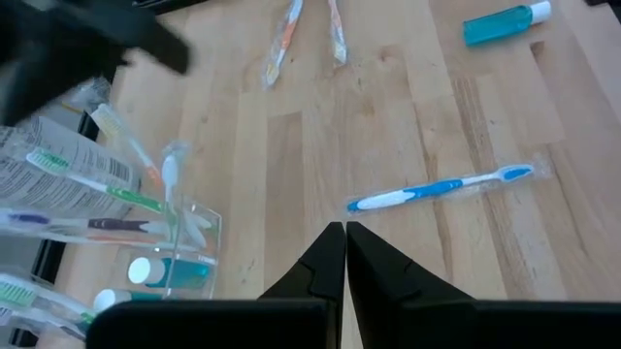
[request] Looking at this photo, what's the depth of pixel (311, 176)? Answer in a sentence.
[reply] The distance from the camera to pixel (311, 176) comes out to 374mm.
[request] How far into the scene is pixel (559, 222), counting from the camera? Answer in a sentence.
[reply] The camera is separated from pixel (559, 222) by 288mm.
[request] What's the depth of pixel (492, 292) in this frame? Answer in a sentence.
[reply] The range from the camera to pixel (492, 292) is 281mm.
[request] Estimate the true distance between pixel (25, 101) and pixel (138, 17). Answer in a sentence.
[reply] Pixel (138, 17) lies at a distance from pixel (25, 101) of about 98mm.
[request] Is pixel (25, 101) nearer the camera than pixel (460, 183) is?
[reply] Yep.
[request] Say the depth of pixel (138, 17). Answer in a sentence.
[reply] Pixel (138, 17) sits 151mm from the camera.
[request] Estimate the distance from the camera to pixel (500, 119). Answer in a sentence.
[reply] The distance between the lens and pixel (500, 119) is 341mm.
